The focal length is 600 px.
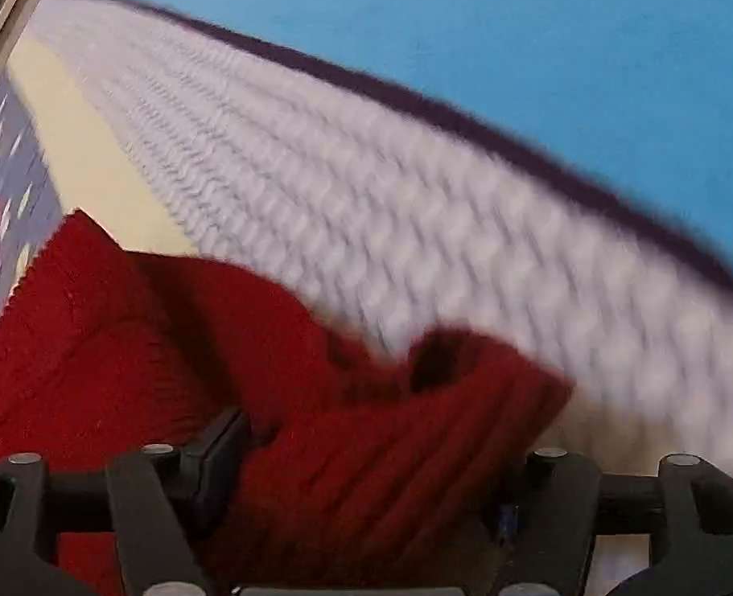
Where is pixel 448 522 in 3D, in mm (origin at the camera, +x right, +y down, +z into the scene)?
(17, 47, 120)

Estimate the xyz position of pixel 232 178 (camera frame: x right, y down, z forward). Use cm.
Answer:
(-7.0, -6.2, 30.5)

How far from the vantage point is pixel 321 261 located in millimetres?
239

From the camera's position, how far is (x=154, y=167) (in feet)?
1.256

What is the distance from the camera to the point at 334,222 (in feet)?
0.789

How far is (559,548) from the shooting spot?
0.068 metres

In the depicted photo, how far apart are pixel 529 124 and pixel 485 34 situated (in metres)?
0.049

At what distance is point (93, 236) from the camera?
215 mm

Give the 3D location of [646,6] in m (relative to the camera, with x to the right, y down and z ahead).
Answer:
(0.094, -0.096, 0.169)

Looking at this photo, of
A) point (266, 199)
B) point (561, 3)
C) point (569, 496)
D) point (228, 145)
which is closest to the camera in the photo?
point (569, 496)

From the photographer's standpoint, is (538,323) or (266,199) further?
(266,199)

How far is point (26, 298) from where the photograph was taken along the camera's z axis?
0.710 ft

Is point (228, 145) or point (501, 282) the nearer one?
point (501, 282)

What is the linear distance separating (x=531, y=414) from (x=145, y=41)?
502mm

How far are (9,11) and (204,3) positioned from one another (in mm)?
1693

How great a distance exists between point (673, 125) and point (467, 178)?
0.073 meters

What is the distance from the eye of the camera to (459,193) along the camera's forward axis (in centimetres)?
20.2

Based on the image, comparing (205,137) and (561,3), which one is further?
(205,137)

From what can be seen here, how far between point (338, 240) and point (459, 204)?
0.055 metres

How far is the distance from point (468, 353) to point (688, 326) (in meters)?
0.061

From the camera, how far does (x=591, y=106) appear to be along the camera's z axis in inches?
6.95

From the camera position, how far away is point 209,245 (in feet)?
0.993

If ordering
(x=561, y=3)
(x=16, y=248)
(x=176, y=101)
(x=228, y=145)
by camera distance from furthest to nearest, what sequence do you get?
(x=16, y=248), (x=176, y=101), (x=228, y=145), (x=561, y=3)
